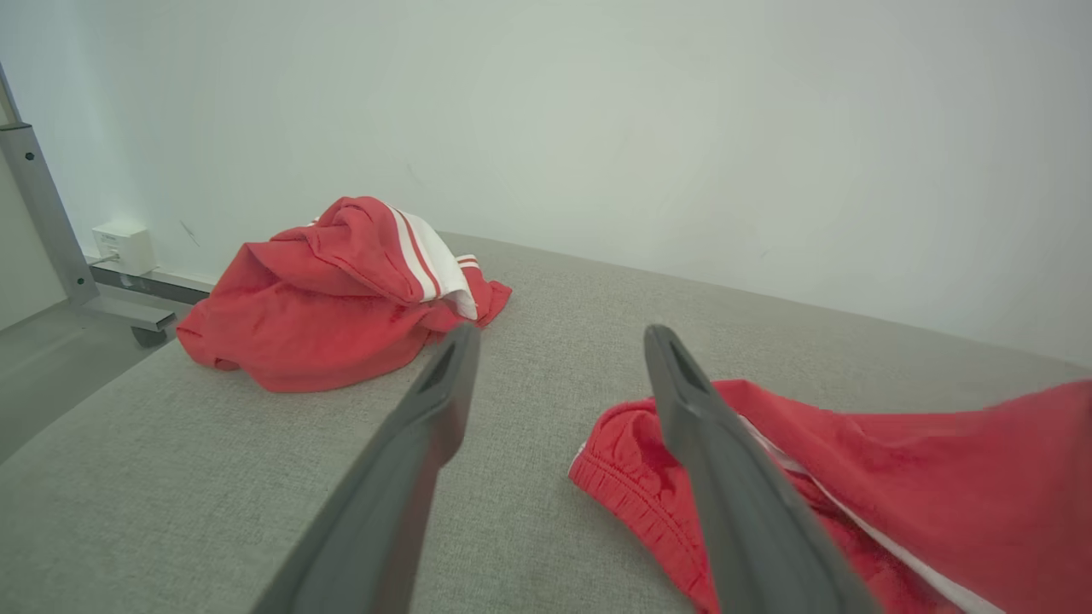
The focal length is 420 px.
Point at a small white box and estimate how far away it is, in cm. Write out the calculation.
Location: (123, 240)
Endpoints: (117, 221), (133, 274)
Size in pixels = √((133 - 117)² + (274 - 221)²) = 55 px
Actual size ≈ 10.9 cm
Distance from the camera = focal length · actual size / size in pixels = 420 · 10.9 / 55 = 83.2 cm
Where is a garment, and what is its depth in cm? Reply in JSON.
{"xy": [335, 297], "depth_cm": 24.4}
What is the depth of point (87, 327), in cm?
73.7
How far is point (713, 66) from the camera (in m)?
0.547
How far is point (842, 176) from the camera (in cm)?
58.5
